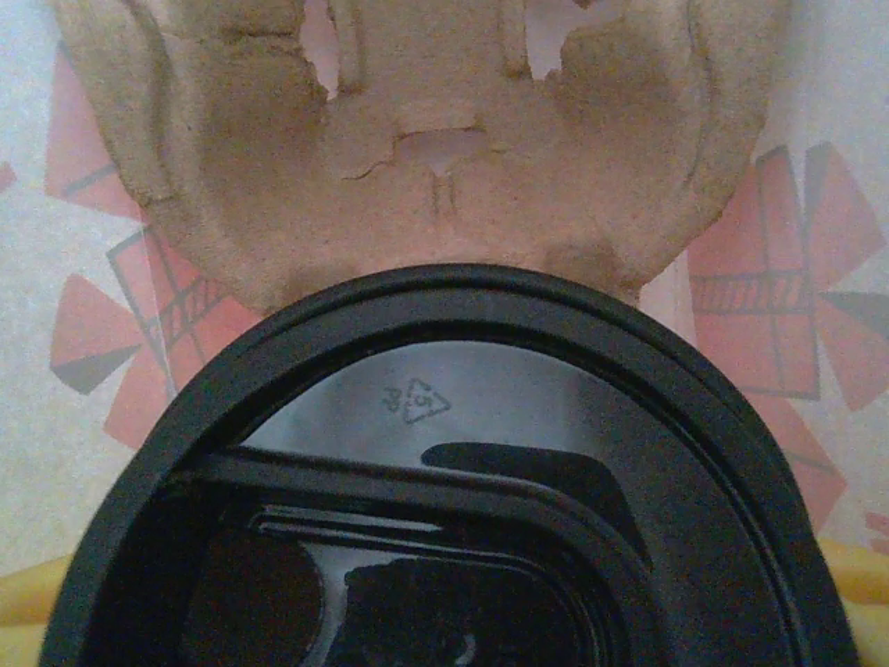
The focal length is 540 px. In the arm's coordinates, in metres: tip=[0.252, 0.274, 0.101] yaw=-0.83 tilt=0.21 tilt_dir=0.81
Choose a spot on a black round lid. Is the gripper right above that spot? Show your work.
Black round lid: at (538, 443)
Where the gripper would land: (455, 379)
Offset right in the image ≈ 0.012 m
Offset up in the image ≈ 0.025 m, ignoring height (the point only appears below the landing spot because of the viewpoint)
Image right, in the arm's axes = (cos(yaw), sin(yaw)) = (cos(-0.83), sin(-0.83)) = (0.675, -0.738)
Image up, in the arm's axes = (-sin(yaw), cos(yaw)) = (0.738, 0.675)
Move = offset right × image right + offset up × image up = 0.012 × (0.675, -0.738) + 0.025 × (0.738, 0.675) = (0.027, 0.008) m
Goal = tip + move = (0.252, 0.274) + (0.027, 0.008) = (0.279, 0.282) m
Distance to move = √(0.027² + 0.008²) = 0.028 m
Lined up (within 0.02 m)? 0.028 ≥ 0.02, so no
